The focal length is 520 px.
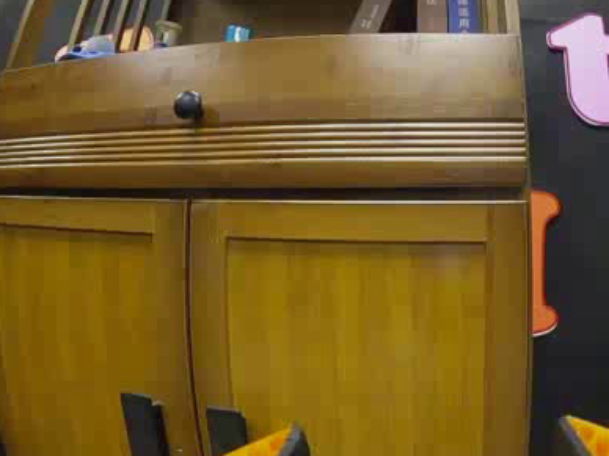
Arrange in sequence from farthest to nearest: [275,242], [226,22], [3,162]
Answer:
[226,22] → [3,162] → [275,242]

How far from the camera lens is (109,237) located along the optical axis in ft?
1.500

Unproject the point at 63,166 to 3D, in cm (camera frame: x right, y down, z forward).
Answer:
(-24.9, -6.3, 46.8)

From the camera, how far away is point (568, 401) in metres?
0.878

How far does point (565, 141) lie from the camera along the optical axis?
0.912m

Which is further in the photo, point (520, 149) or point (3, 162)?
point (3, 162)

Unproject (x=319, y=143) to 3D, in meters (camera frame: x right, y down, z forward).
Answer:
(0.011, -0.080, 0.413)

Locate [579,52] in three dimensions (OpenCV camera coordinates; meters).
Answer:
(0.591, -0.441, 0.917)

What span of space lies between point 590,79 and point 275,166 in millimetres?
856

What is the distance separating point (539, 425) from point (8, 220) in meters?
1.015

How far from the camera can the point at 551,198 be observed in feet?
2.982

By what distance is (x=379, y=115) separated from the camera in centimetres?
40.7

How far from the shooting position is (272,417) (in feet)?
1.350

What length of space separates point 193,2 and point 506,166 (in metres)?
0.830

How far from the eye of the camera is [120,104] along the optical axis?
462mm

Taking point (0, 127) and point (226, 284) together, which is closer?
point (226, 284)

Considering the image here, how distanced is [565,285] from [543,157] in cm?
30.4

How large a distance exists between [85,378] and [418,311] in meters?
0.338

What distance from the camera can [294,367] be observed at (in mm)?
409

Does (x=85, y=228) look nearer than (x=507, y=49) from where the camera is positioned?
No

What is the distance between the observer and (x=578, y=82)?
91.3 cm

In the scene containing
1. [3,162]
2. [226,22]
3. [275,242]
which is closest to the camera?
[275,242]

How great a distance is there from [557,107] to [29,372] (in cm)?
105.3
